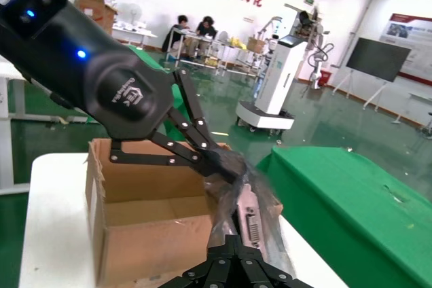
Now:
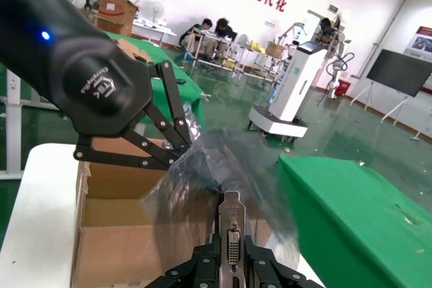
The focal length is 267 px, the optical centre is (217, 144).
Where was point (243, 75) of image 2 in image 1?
[226, 72]
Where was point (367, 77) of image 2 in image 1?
[347, 65]
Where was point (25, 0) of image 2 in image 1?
[62, 24]
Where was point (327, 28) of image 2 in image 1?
[306, 21]
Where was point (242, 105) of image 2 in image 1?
[227, 102]
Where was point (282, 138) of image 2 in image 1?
[271, 132]
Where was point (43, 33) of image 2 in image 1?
[79, 52]
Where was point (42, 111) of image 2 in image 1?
[28, 122]
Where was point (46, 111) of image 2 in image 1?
[32, 122]
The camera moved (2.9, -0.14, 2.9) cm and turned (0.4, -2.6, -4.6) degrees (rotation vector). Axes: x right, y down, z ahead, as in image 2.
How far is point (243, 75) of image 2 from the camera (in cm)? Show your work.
In image 1: (226, 72)
Lens distortion: small
Corrected for the turn = (226, 72) rotated by (-0.4, 2.6, 4.6) degrees = (244, 75)
Shift in x = 244 - 243 = 1 px, too small to triangulate
Depth ≈ 583.6 cm
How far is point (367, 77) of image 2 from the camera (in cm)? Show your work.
In image 1: (347, 65)
Lens distortion: small
Corrected for the turn = (347, 65) rotated by (-0.4, 2.6, 4.6) degrees = (368, 77)
Shift in x = 368 - 367 = 1 px, too small to triangulate
Depth ≈ 669.1 cm
